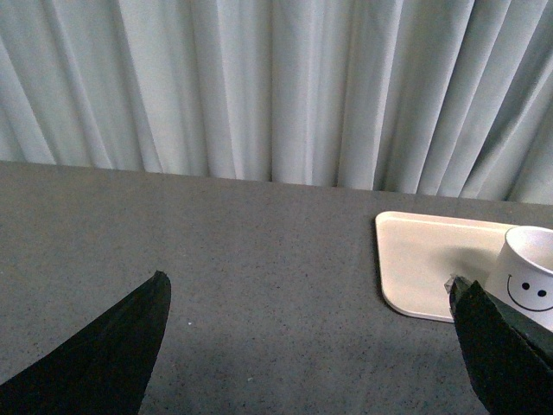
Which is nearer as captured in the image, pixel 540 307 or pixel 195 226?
pixel 540 307

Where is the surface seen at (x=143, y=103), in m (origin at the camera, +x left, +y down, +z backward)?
(0.240, -0.196, -0.617)

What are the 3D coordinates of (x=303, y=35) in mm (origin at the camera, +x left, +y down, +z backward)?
(-42, -272, -528)

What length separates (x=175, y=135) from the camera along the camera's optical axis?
691 millimetres

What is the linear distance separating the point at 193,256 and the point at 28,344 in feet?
0.681

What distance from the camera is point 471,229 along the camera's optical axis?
0.558 m

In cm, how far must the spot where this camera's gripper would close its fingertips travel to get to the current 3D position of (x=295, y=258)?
38.7

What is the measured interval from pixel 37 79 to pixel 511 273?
0.828 meters

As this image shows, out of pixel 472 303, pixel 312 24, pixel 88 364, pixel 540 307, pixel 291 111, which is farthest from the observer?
pixel 291 111

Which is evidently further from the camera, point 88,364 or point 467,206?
point 467,206

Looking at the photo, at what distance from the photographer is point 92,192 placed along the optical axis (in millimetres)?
652

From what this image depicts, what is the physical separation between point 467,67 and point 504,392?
55.9cm

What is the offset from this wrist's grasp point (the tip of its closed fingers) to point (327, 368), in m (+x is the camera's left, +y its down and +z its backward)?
(-0.041, 0.130, -0.230)

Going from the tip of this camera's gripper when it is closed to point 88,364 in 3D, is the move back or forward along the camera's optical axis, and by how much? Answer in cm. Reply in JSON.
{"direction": "back", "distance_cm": 3.7}

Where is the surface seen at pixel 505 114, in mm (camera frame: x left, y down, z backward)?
(-380, -162, -565)

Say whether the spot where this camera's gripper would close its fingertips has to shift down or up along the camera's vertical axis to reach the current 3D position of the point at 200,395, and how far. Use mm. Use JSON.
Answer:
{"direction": "down", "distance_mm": 142}

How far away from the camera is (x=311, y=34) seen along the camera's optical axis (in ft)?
1.736

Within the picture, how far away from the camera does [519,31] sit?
0.477 m

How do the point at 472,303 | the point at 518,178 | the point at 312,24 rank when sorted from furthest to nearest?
the point at 518,178 → the point at 312,24 → the point at 472,303

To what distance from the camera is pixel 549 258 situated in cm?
39.7

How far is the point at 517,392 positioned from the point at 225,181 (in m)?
0.662

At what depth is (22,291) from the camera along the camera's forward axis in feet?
1.369

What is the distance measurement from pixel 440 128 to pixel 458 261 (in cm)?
23.7

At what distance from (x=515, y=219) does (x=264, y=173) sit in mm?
470

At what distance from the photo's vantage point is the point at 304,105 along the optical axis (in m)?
0.599

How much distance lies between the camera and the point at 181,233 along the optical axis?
21.02 inches
